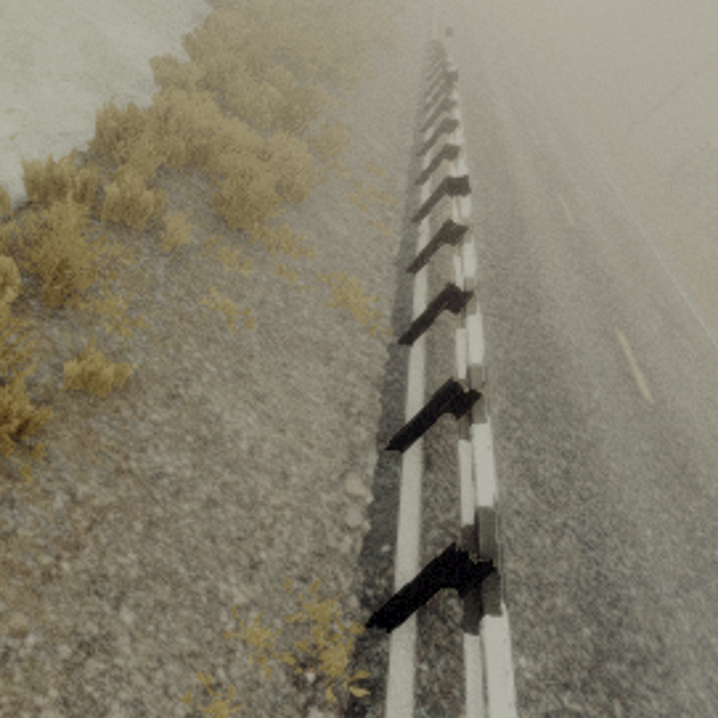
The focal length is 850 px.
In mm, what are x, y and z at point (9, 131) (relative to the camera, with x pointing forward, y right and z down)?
(8212, -3600, -2349)

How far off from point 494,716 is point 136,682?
5.66ft

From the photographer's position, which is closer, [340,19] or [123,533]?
[123,533]

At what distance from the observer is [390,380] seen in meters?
8.21

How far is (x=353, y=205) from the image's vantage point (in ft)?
38.7

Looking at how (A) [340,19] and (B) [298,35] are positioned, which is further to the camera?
(A) [340,19]

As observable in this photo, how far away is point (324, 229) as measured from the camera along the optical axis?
1038 centimetres

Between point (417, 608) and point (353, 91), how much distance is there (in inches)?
538

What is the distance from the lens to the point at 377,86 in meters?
19.4

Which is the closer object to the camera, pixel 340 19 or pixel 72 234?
pixel 72 234

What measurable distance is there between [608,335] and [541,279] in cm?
127

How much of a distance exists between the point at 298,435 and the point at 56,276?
2.21 meters

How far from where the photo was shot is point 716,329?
21.1 m

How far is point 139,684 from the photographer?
404 cm

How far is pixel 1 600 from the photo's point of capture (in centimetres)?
387

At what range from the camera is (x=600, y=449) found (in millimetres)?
9618

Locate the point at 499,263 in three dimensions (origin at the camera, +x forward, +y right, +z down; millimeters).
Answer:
(13087, 1991, -1436)

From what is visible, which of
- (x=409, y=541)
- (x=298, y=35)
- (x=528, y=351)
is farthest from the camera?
(x=298, y=35)

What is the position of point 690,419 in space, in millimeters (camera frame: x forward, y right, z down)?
(12654, 4460, 825)

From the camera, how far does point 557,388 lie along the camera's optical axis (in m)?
10.3

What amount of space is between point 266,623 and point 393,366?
392 centimetres

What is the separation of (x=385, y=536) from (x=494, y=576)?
1189 millimetres

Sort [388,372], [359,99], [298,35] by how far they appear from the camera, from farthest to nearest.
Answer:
[359,99]
[298,35]
[388,372]
